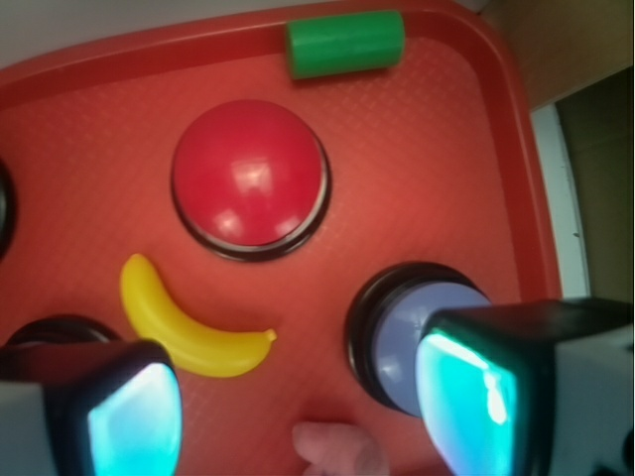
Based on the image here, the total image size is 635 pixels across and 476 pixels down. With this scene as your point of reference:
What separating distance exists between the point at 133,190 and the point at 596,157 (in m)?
0.280

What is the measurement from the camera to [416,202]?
191mm

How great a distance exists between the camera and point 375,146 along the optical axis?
7.43 inches

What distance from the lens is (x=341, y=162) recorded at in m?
0.187

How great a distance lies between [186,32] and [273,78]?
2.06 inches

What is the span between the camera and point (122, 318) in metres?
0.179

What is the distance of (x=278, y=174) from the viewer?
0.485 ft

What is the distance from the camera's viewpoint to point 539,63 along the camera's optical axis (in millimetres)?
167

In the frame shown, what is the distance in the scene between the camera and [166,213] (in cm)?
18.1

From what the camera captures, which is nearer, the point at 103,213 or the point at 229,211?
the point at 229,211

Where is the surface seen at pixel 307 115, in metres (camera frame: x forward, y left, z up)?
(0.186, -0.003, 0.073)

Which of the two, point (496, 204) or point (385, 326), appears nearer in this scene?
point (385, 326)

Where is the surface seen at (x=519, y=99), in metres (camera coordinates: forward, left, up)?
(0.180, -0.127, 0.083)

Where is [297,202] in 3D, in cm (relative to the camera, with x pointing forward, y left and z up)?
(15.1, 0.2, 1.8)

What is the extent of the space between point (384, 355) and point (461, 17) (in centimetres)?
19.4

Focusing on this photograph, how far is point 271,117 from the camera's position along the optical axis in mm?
152

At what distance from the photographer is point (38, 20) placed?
0.532 feet

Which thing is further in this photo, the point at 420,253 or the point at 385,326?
the point at 420,253

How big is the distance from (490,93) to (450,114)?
0.091ft

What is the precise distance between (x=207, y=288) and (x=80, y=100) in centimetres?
13.0

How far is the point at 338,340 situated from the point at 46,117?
0.213 metres
